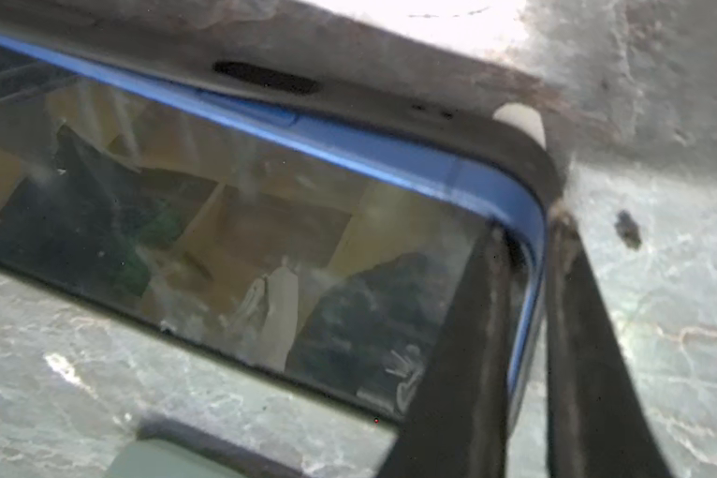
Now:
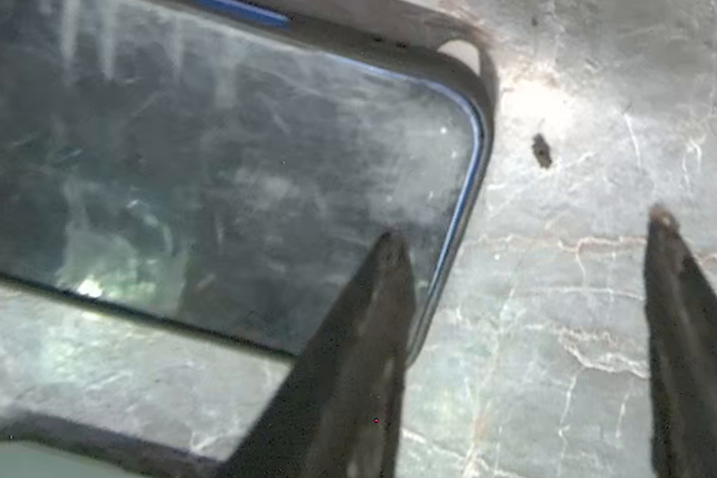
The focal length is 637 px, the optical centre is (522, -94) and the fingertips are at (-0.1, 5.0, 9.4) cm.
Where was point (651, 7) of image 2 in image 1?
out of view
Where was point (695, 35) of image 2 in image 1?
out of view
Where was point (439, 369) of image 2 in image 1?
[535, 441]
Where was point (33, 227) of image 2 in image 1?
[123, 278]
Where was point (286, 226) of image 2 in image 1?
[342, 311]
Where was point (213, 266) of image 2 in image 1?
[284, 333]
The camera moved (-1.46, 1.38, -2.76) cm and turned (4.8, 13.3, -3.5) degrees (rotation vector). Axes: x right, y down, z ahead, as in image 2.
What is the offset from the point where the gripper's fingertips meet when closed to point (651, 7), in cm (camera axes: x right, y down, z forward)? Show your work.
Match in image 1: out of view, so can't triangulate
Depth by eye ≈ 12.7 cm
Right of the camera = (x - centre x) · depth / focal length = (651 - 522) · 12.7 / 637 = 2.6 cm
Down from the camera = (y - centre y) · depth / focal length = (7 - (-94)) · 12.7 / 637 = 2.0 cm
From the fingertips = (right, down, depth) - fingertips = (2.6, 2.0, 12.7) - (-0.1, 5.0, 9.4) = (2.7, -3.0, 3.3) cm
Between the fingers? no
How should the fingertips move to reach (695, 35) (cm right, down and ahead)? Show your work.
Match in image 1: out of view, so can't triangulate
Depth by eye ≈ 12.8 cm
Right of the camera ≈ 3.5 cm
Down from the camera ≈ 2.4 cm
From the fingertips = (right, down, depth) - fingertips = (3.5, 2.4, 12.8) - (-0.1, 5.0, 9.4) = (3.6, -2.6, 3.4) cm
Between the fingers? no
